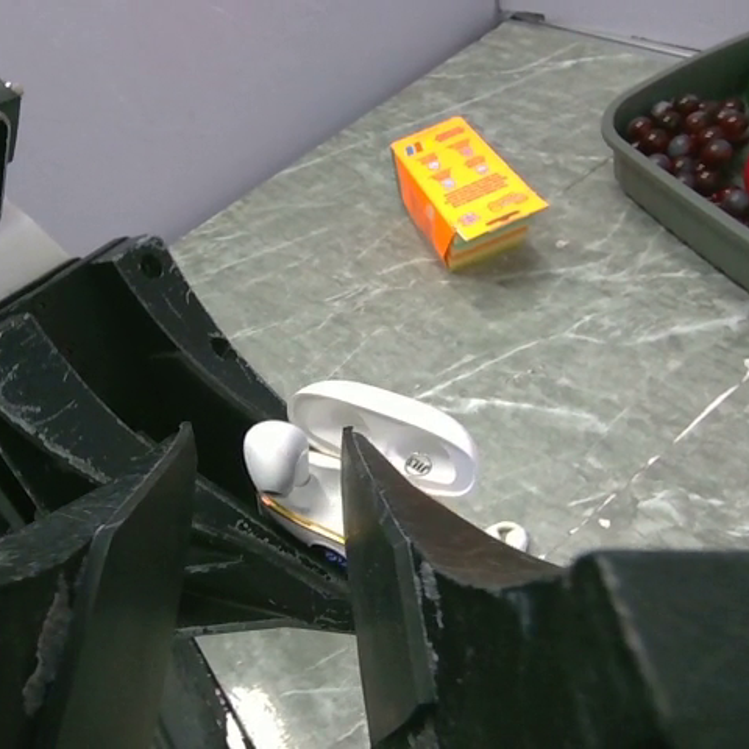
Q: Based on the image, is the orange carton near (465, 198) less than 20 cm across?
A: yes
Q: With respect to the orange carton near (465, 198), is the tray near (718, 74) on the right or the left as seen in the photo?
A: right
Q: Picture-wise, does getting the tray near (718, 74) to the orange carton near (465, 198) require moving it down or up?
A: down
